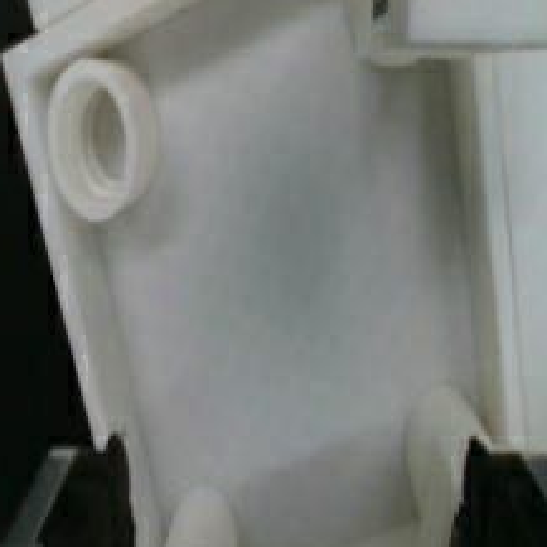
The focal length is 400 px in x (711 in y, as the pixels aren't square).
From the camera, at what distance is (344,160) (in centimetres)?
16.6

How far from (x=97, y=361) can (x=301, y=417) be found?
89mm

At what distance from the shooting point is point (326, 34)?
0.160m

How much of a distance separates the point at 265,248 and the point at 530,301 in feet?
0.334

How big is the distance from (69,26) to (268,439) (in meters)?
0.125

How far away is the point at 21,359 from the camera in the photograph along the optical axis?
0.188 meters

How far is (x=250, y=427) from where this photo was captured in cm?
18.6

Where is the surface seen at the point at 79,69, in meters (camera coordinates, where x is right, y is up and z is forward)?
(-0.070, 0.041, 0.144)

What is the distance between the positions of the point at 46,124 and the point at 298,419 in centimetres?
12.4

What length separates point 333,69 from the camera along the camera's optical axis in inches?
6.36

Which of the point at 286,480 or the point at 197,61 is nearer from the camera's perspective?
the point at 197,61

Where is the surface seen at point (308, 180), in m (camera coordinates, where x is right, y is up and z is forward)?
(0.015, 0.022, 0.168)

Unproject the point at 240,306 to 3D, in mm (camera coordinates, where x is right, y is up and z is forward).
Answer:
(-15, -8, 178)

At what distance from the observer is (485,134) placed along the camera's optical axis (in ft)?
0.452

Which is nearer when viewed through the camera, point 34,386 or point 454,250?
point 454,250

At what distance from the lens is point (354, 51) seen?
16.0 cm

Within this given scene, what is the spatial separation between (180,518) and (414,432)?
0.354 feet

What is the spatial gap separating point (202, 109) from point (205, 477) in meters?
0.097

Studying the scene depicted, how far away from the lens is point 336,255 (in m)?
0.172

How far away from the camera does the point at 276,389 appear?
18.3 centimetres
